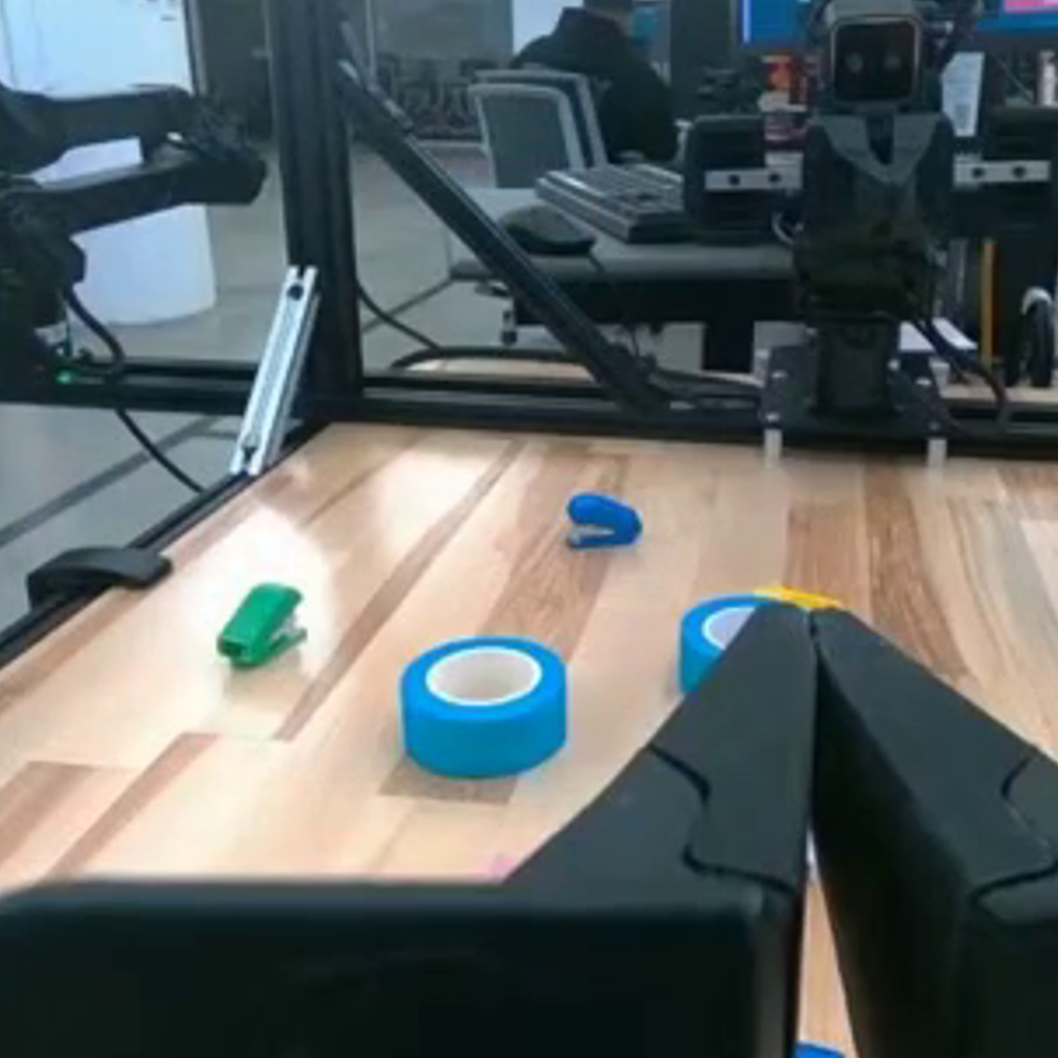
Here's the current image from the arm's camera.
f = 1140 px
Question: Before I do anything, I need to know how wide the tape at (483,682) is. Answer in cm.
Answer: 5.9 cm

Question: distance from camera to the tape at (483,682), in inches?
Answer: 17.1 in

